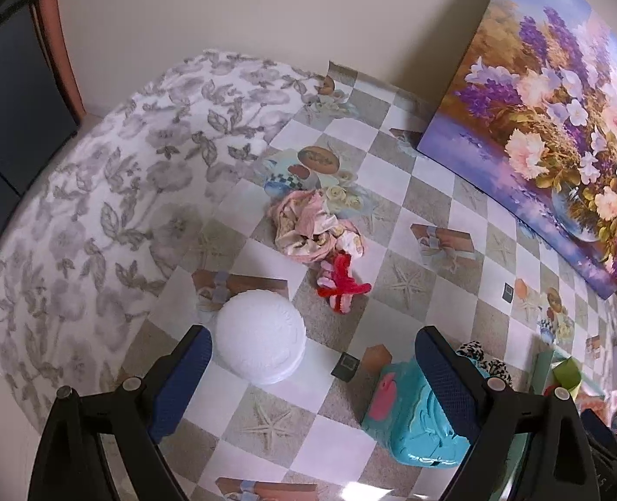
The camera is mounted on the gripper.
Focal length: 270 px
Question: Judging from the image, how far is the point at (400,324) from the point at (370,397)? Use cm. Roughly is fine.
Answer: ~8 cm

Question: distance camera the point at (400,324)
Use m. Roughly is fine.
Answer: ~0.25 m

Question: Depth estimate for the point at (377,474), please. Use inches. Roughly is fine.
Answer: ~7 in

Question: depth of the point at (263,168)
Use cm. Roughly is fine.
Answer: ~30 cm

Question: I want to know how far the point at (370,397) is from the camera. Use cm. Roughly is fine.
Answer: ~22 cm

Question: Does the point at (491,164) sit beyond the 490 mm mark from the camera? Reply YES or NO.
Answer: NO

